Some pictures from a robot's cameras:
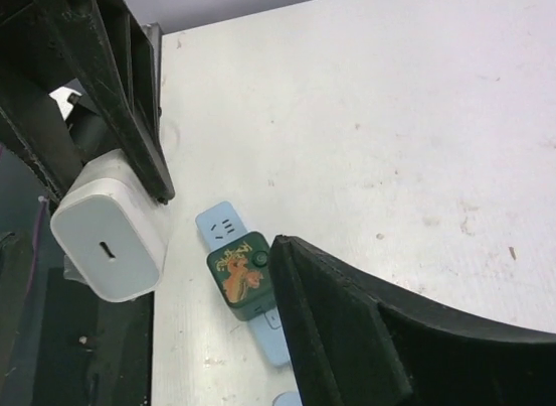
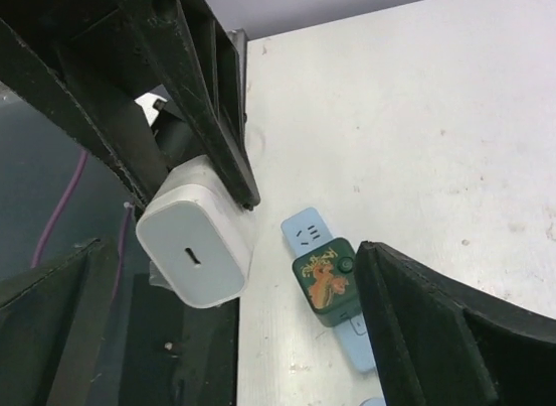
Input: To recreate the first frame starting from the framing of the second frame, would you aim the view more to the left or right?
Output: Right.
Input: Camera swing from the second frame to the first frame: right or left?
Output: Right.
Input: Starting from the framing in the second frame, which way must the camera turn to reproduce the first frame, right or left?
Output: Right.
